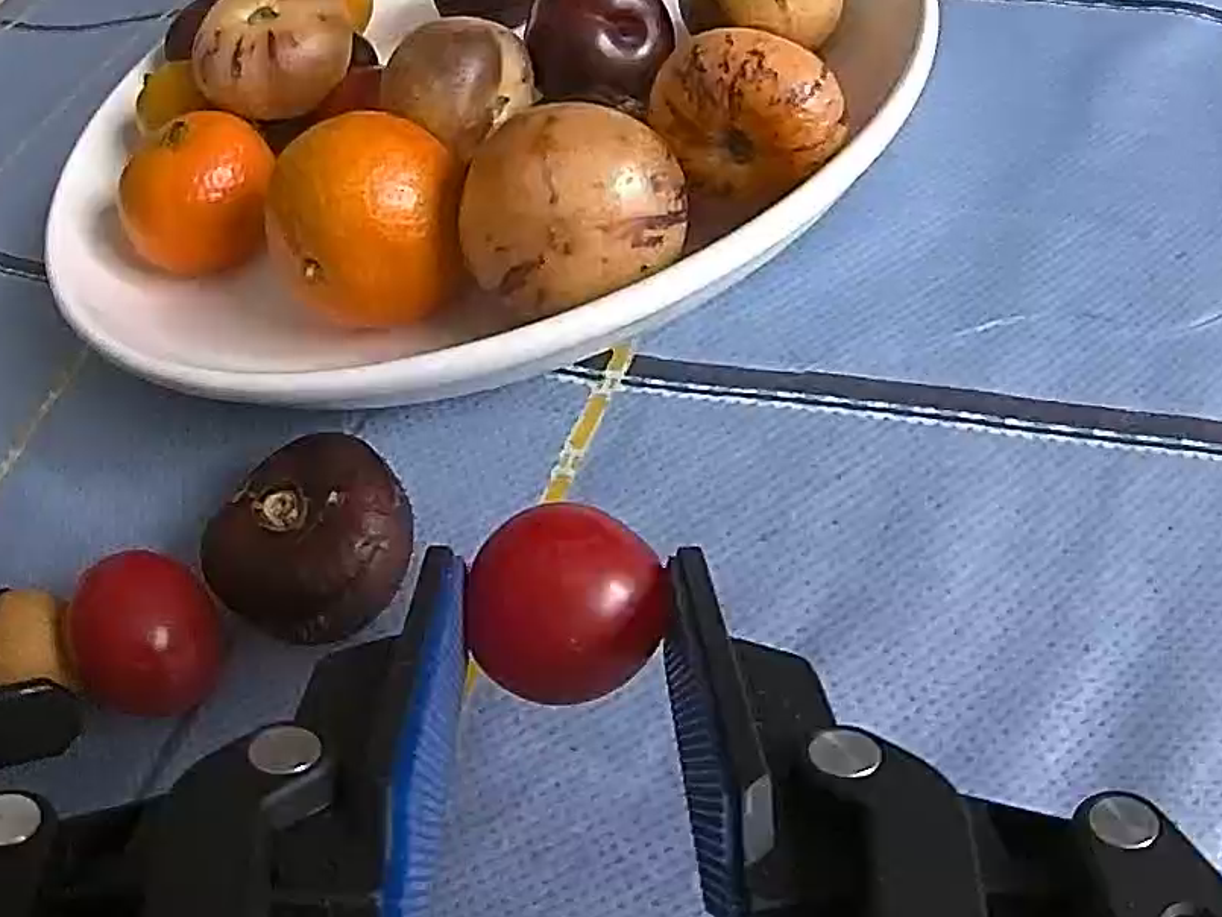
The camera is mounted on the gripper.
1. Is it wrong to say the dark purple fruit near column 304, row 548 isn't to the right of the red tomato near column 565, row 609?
no
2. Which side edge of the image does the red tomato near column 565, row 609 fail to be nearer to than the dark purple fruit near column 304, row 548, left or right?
left
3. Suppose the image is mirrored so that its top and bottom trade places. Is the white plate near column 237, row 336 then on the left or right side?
left
